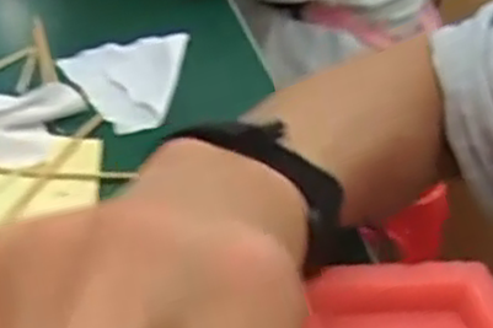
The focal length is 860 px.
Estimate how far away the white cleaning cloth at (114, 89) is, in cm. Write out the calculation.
Endpoints: (56, 63), (183, 63)
Physical size ≈ 7.5 cm
Apparent size = 183 − 56 = 127 px
Depth = focal length × physical size ÷ apparent size = 860 × 7.5 ÷ 127 = 50.8 cm
